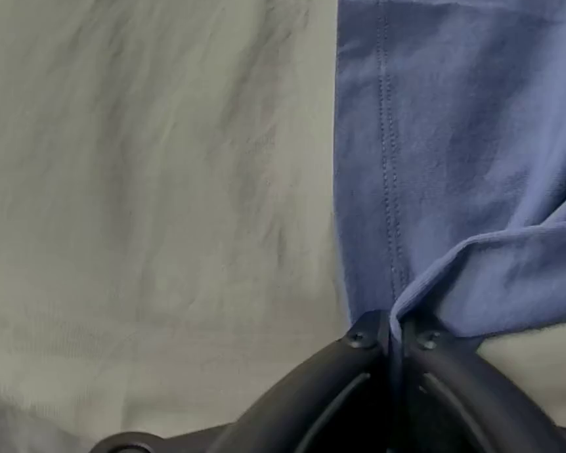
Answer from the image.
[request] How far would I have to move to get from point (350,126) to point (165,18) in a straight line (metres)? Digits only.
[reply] 0.104
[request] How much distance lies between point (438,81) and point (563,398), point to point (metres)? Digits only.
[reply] 0.116
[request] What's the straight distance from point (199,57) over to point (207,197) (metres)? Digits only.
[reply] 0.059
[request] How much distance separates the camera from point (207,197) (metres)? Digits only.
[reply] 0.124
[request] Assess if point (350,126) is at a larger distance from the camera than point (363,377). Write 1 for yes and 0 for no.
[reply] 1
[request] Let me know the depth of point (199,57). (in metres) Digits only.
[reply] 0.139
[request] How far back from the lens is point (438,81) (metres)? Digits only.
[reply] 0.113
